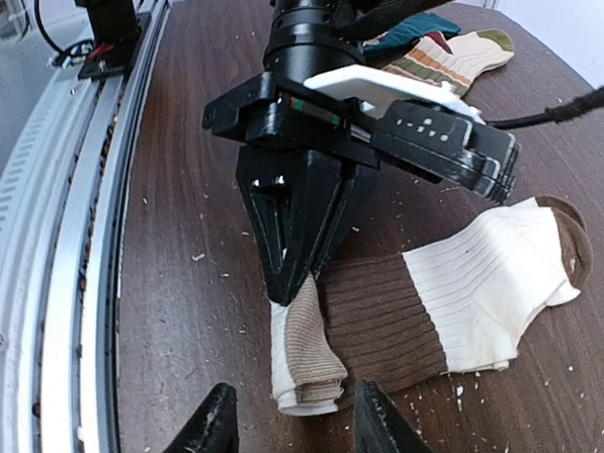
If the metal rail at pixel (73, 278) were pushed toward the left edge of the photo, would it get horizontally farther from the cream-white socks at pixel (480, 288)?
yes
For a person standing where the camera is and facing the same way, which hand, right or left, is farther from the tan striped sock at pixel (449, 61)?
left
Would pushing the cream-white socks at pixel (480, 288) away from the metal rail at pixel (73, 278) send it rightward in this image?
yes
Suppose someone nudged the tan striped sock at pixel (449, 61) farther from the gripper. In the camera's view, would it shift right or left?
right
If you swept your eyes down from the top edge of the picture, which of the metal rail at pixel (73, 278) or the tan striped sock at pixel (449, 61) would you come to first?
the tan striped sock
